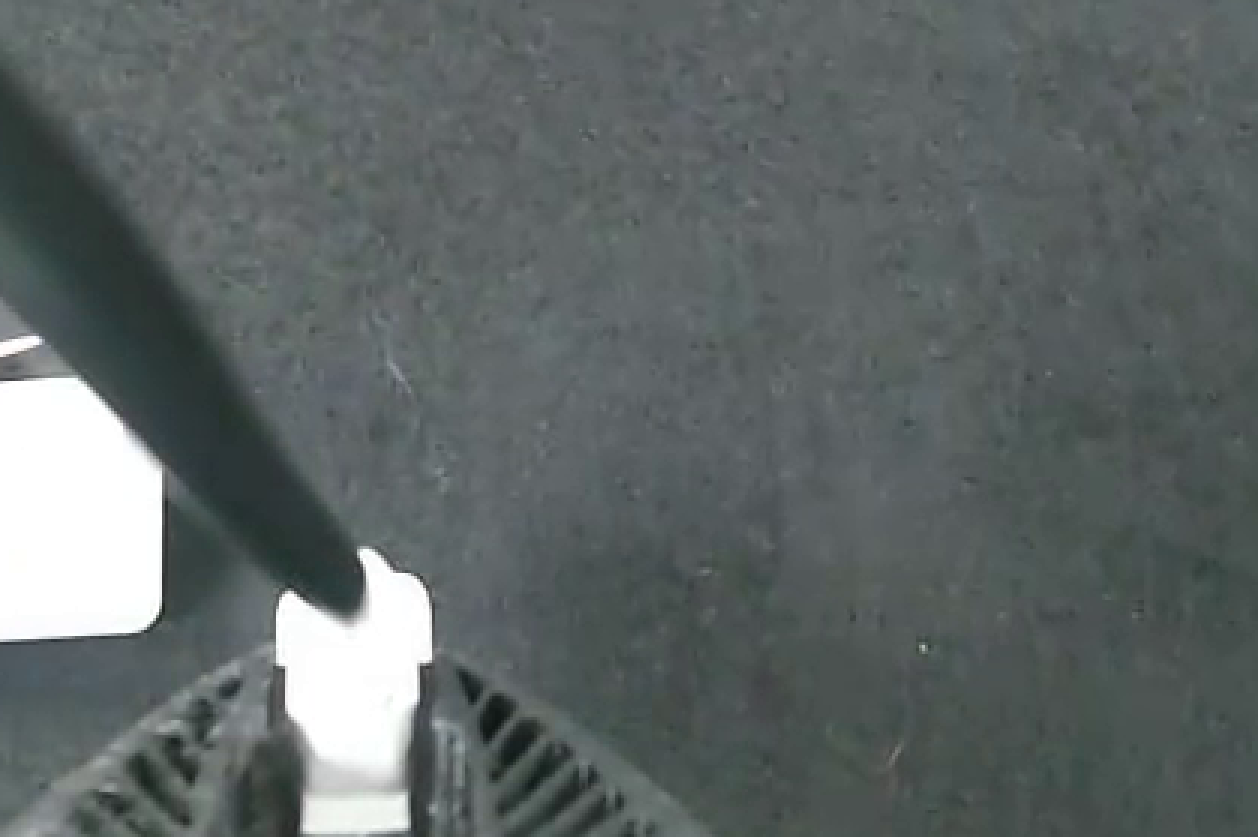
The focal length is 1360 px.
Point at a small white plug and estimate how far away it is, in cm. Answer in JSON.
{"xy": [349, 679], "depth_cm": 12.2}
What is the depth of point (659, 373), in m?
0.192
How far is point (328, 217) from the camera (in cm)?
19.6
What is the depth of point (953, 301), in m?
0.197
